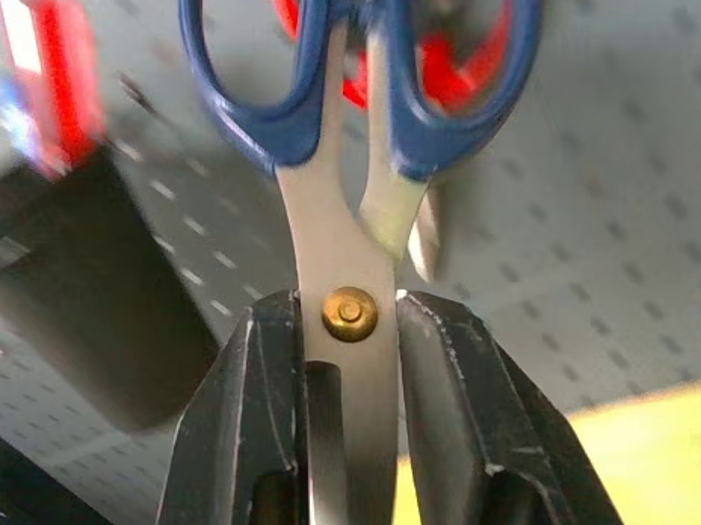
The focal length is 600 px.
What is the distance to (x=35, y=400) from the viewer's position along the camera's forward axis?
44.6cm

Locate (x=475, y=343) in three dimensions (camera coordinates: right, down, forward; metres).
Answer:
(0.017, 0.011, 0.081)

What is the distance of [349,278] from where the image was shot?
9.9 cm

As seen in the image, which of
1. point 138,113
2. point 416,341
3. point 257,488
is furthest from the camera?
point 138,113

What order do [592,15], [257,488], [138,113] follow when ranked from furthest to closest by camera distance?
1. [138,113]
2. [592,15]
3. [257,488]

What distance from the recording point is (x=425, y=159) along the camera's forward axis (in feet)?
0.336

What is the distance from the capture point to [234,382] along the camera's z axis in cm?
7.3

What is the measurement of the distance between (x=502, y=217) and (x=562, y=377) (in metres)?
0.108

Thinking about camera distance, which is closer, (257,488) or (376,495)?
(257,488)

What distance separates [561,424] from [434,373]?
17 millimetres

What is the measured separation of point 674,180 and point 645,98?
0.140 ft

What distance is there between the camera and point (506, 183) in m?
0.263

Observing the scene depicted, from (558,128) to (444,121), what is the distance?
158mm

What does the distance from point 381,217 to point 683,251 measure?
228 mm

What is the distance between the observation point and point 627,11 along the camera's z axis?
213 millimetres

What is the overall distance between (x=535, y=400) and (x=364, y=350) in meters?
0.030

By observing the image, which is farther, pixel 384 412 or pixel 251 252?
pixel 251 252

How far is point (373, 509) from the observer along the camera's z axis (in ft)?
0.312

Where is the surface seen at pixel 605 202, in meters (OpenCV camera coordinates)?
(0.111, -0.026, 0.268)

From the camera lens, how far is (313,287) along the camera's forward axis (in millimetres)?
98

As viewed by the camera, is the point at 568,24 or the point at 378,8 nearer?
the point at 378,8

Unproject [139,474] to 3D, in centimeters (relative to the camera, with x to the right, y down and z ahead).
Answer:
(-17.9, 18.1, 49.0)

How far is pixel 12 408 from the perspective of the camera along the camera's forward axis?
0.460m
